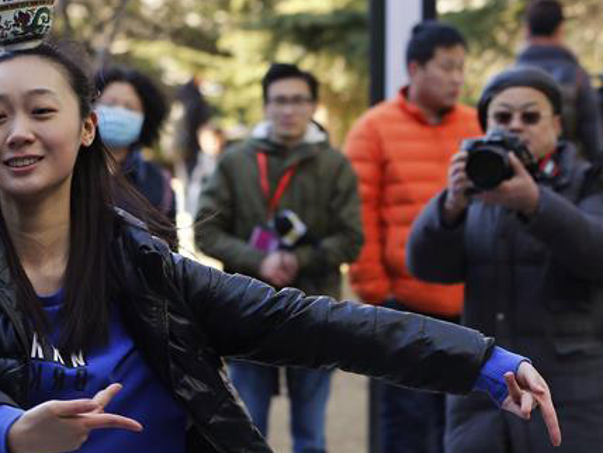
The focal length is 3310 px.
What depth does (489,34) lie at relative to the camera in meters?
39.6

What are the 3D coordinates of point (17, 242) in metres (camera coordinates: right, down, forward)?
(-0.56, 0.03, 6.55)

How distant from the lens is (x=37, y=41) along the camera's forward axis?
671cm

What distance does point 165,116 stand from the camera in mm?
14476

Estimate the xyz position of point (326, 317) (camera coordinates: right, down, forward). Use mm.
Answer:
(49, 177, 6455)

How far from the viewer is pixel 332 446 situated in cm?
2429

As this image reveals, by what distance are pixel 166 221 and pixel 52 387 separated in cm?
88

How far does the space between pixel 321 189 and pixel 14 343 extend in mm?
8858

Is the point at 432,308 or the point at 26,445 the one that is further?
the point at 432,308

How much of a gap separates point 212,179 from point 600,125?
204cm

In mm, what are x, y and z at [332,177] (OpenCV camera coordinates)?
(141, -221, 15080)

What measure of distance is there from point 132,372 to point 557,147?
494 cm

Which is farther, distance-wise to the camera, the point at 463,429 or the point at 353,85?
the point at 353,85

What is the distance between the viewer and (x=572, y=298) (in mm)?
10830

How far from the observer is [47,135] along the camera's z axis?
21.2 ft

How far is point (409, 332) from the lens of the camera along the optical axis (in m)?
6.40

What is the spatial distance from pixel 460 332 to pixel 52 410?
4.20 ft

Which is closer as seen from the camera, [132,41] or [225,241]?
[225,241]

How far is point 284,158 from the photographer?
15.3m

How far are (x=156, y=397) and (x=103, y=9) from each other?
33.5 metres

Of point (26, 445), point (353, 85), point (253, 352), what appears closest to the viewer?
point (26, 445)

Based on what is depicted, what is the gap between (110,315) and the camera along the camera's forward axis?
6.48 m

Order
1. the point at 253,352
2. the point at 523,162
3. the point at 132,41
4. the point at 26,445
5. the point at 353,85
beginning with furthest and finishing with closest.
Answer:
the point at 132,41 → the point at 353,85 → the point at 523,162 → the point at 253,352 → the point at 26,445
